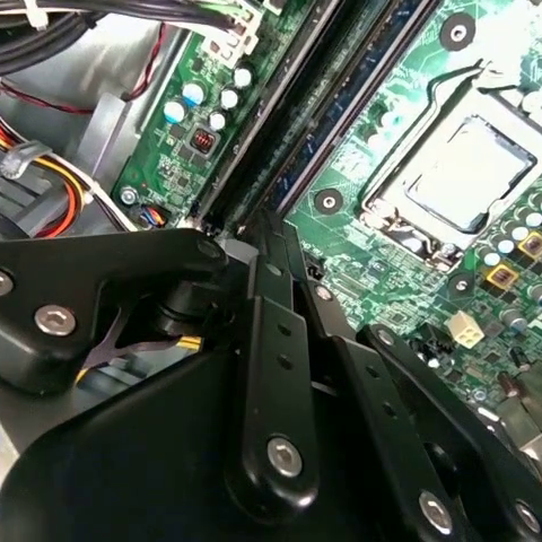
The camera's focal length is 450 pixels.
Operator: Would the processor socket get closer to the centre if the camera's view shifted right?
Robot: yes
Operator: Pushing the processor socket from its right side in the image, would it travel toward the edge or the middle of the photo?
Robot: the middle
